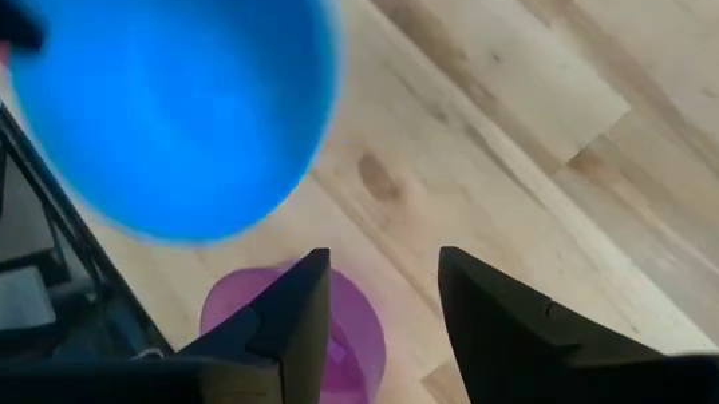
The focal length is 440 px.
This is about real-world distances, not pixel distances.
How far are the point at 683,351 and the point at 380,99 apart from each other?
180 mm

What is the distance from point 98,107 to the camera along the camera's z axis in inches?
6.59

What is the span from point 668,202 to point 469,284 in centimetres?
14.4

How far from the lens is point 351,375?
27.8 centimetres

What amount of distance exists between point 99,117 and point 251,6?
0.075 metres

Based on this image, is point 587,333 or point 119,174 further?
point 119,174

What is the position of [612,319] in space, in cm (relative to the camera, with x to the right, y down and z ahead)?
(11.5, 5.3, 20.2)

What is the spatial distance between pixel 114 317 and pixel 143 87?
27.7cm

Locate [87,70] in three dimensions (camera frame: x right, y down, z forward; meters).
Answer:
(-0.105, -0.051, 0.164)

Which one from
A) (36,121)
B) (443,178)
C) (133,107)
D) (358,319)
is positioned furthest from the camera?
(358,319)

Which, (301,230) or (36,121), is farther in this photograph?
(301,230)

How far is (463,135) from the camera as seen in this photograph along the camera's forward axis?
0.216m

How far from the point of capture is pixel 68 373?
0.114 feet

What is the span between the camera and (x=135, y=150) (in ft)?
0.564

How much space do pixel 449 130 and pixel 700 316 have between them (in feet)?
0.436

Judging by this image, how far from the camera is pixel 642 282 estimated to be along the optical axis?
19.3cm

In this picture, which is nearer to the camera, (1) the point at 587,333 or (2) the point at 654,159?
(1) the point at 587,333

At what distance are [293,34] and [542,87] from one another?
0.119 meters

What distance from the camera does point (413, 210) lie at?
0.238 metres

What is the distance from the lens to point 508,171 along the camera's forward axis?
0.210m

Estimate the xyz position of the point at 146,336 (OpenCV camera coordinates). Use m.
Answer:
(-0.182, 0.115, 0.370)

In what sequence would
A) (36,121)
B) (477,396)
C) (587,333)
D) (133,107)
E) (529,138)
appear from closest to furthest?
(587,333) → (477,396) → (36,121) → (133,107) → (529,138)

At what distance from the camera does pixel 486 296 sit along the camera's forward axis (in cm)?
7.9
